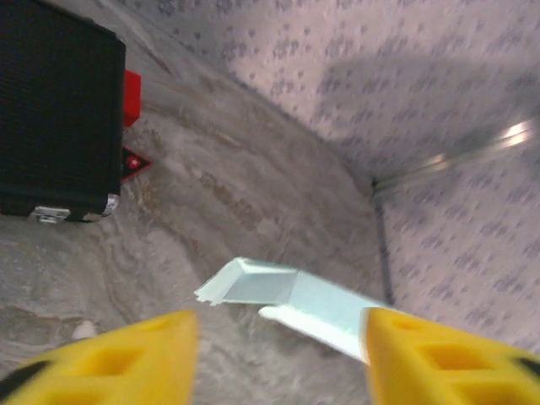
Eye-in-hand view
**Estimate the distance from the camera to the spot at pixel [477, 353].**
It's roughly 6.5 centimetres from the lens.

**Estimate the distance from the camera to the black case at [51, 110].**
It's roughly 28.7 centimetres from the lens.

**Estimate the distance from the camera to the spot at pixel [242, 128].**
It's roughly 56.2 centimetres from the lens.

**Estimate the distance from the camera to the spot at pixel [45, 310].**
It's roughly 29.6 centimetres from the lens.

